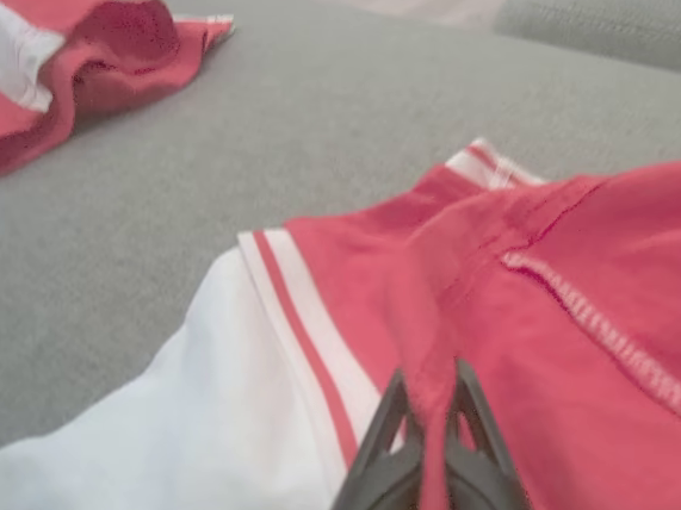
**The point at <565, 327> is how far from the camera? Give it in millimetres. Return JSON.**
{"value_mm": 128}

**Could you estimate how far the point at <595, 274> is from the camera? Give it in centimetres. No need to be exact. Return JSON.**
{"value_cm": 14}

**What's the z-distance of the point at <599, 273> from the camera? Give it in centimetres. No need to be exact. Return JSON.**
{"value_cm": 13}

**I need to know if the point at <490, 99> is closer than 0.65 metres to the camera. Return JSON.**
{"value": true}

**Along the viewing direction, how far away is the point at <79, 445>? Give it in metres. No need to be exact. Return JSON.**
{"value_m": 0.15}

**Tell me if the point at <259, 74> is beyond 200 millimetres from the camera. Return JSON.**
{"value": true}

